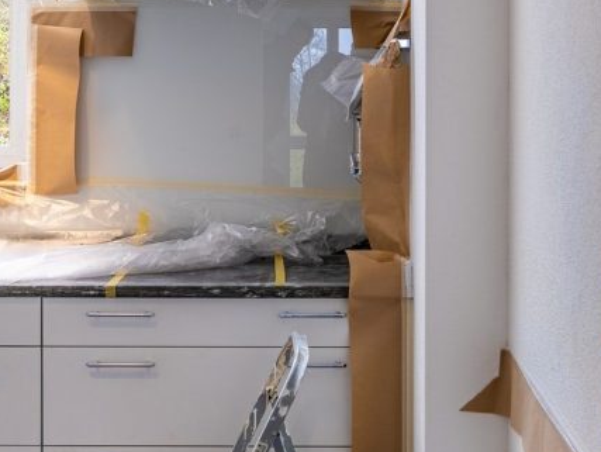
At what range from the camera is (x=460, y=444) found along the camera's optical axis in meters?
2.15

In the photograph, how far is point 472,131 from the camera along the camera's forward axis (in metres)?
2.07

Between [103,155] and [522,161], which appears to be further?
[103,155]

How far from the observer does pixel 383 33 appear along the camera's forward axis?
9.85 feet

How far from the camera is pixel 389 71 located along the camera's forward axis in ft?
8.36

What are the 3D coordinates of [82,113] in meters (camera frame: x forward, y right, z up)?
(3.05, -0.64, 0.33)

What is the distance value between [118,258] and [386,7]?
1055 millimetres

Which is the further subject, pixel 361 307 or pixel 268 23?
pixel 268 23

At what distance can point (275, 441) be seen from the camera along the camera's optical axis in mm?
2187

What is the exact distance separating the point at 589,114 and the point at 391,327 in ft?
4.06

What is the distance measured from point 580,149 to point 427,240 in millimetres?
704

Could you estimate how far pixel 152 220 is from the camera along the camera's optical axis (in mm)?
3084

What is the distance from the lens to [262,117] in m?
3.08

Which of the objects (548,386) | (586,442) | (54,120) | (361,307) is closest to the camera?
(586,442)

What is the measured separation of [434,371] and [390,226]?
578 mm

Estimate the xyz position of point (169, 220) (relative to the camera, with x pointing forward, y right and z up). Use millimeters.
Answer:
(3087, -386, 17)

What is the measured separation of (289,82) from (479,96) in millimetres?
1088

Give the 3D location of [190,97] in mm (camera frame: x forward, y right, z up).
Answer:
(3064, -323, 377)

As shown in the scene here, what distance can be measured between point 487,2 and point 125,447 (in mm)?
1352

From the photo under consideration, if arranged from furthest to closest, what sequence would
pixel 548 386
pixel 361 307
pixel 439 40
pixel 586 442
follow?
pixel 361 307 > pixel 439 40 > pixel 548 386 > pixel 586 442

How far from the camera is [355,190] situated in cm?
310

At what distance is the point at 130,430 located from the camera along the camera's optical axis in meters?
2.57
